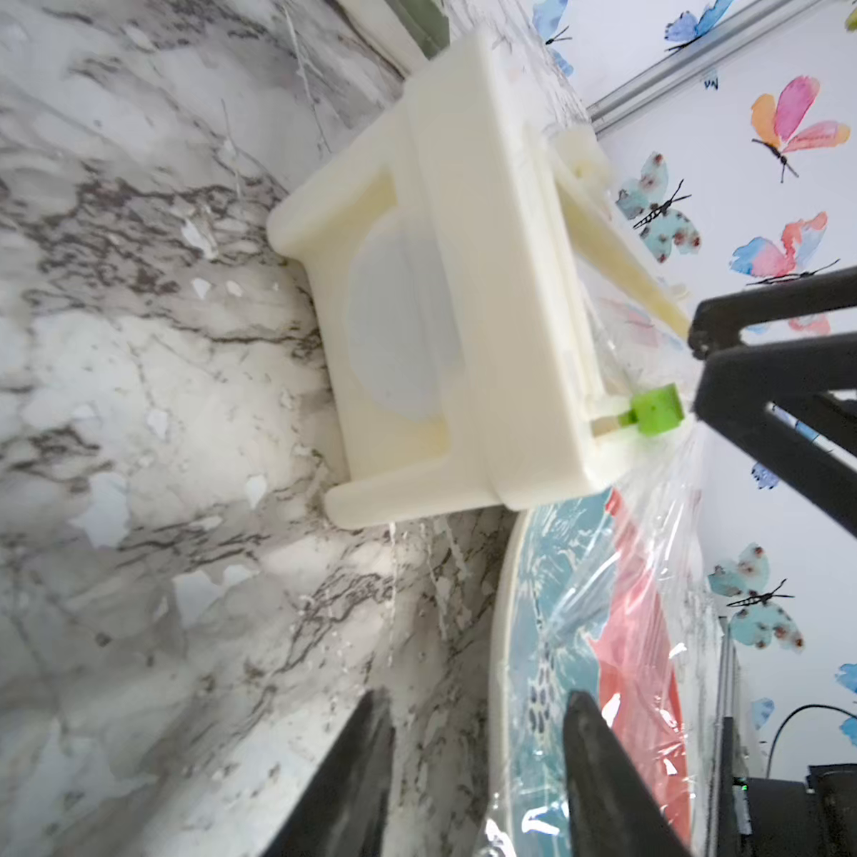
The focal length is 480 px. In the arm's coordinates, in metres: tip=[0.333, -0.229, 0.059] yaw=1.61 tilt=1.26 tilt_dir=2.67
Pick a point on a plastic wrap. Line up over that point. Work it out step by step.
Plastic wrap: pixel (603, 620)
Going straight down, the gripper lands at: (316, 712)
Offset right in the image ≈ 0.158 m
Offset up in the image ≈ 0.041 m
Image right, in the arm's axes = (cos(yaw), sin(yaw)) = (cos(1.61), sin(1.61)) = (-0.039, 0.999)
Image up, in the arm's axes = (-sin(yaw), cos(yaw)) = (-0.999, -0.039)
Move = offset right * image right + offset up * image up = 0.158 * (-0.039, 0.999) + 0.041 * (-0.999, -0.039) = (-0.047, 0.156) m
New position = tip + move = (0.333, -0.229) + (-0.047, 0.156) = (0.286, -0.073) m
Length of the move = sqrt((-0.047)^2 + 0.156^2) = 0.163 m
Lined up before the move (within 0.02 m)? 0.163 >= 0.02, so no
